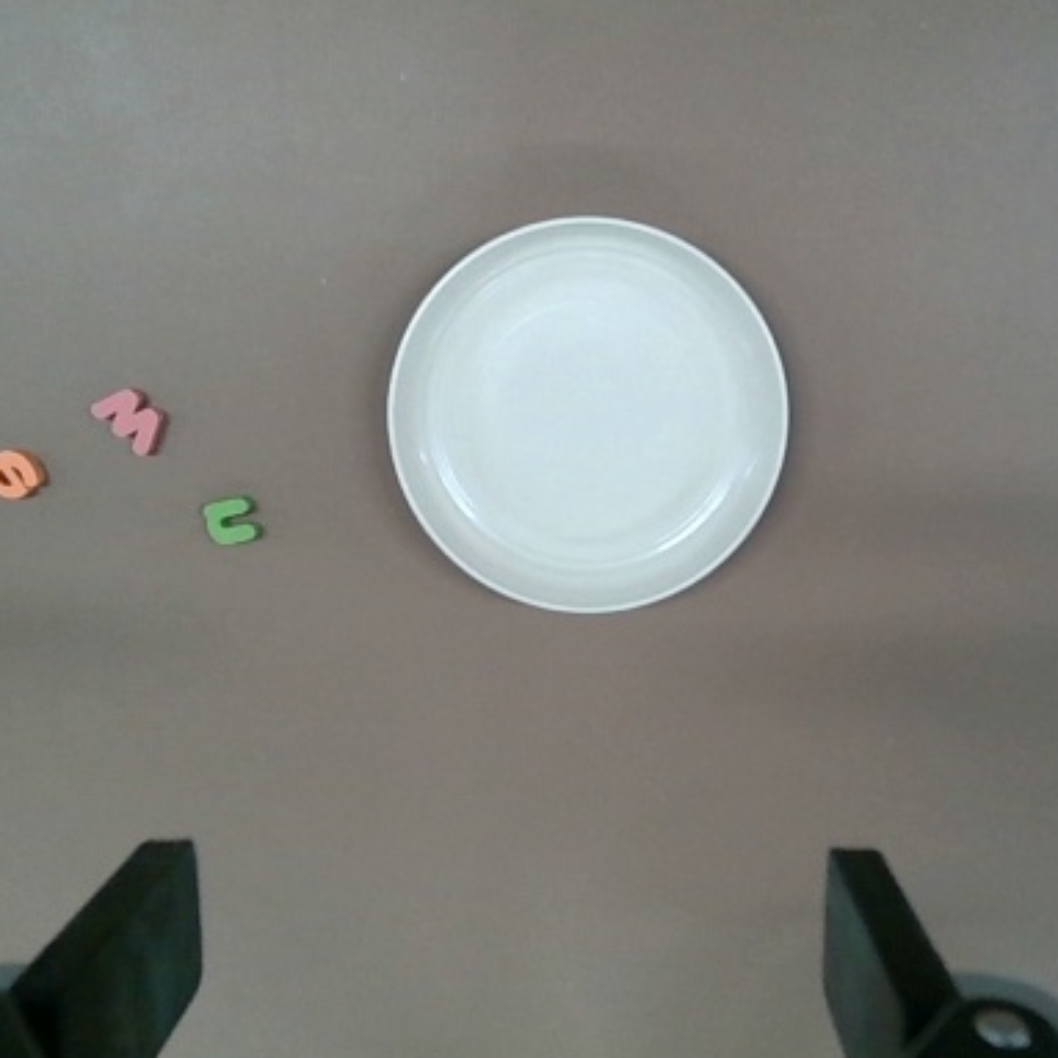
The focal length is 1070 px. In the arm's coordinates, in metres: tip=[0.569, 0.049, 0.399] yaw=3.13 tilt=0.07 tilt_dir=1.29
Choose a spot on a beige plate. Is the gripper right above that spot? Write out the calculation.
Beige plate: pixel (587, 412)
Going straight down, the gripper lands at: (578, 457)
Error right in the image: about 0.005 m
Error up in the image: about 0.024 m
Image right, in the arm's axes = (cos(yaw), sin(yaw)) = (cos(3.13), sin(3.13)) = (-1.000, 0.012)
Image up, in the arm's axes = (-sin(yaw), cos(yaw)) = (-0.012, -1.000)
Move = error right * image right + error up * image up = 0.005 * (-1.000, 0.012) + 0.024 * (-0.012, -1.000) = (-0.005, -0.024) m
New position = tip + move = (0.569, 0.049) + (-0.005, -0.024) = (0.564, 0.025) m
Length of the move = sqrt((-0.005)^2 + (-0.024)^2) = 0.025 m
Lined up (within 0.02 m)? 0.025 >= 0.02, so no
